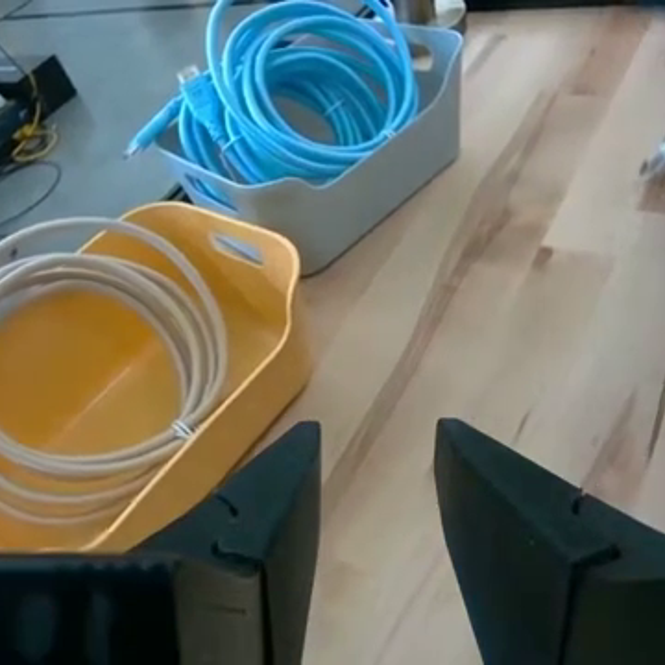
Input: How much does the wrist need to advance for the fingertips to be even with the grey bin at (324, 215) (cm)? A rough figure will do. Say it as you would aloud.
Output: Twenty-eight centimetres
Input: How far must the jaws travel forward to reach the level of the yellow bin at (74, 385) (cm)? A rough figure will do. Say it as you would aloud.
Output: Twenty-four centimetres
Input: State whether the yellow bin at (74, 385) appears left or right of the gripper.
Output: Left
